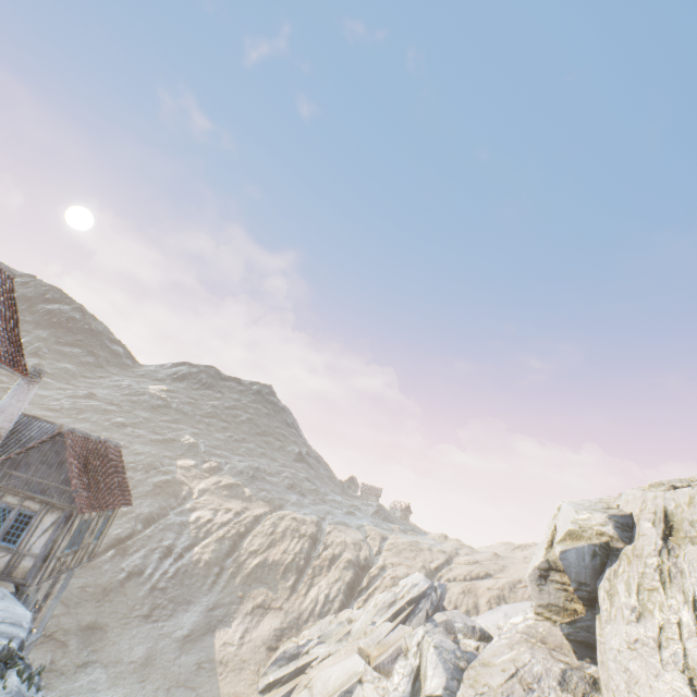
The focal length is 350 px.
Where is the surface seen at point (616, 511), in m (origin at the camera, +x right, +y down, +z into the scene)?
(17.67, 10.72, 22.94)

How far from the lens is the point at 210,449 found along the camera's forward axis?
7581 cm

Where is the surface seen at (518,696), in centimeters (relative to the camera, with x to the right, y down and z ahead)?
(964, 1967, 1970)

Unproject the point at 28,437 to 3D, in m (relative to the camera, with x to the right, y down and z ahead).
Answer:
(-16.04, 4.45, 17.48)

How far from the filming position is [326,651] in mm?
30422

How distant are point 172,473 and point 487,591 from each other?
48831 mm

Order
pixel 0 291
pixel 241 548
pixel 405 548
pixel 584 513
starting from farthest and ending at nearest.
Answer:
pixel 405 548, pixel 241 548, pixel 584 513, pixel 0 291

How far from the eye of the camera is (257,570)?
41.4 meters

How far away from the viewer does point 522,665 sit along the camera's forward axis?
2111 cm

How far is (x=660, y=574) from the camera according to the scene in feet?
56.9

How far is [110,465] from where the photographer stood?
20078 mm

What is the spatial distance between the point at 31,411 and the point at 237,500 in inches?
1503

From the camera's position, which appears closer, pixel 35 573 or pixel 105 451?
pixel 35 573

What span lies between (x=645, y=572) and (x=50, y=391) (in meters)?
92.2

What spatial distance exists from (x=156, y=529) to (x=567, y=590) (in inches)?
1678

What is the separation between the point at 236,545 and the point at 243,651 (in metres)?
15.6

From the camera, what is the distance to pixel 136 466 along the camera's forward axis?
55.0m

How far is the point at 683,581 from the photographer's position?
639 inches

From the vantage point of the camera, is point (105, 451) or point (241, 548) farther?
point (241, 548)

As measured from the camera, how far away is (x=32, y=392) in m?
16.5

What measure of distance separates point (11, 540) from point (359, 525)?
57803 millimetres

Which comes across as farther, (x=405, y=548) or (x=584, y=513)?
(x=405, y=548)

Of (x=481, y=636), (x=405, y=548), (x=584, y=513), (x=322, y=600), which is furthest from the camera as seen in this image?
(x=405, y=548)
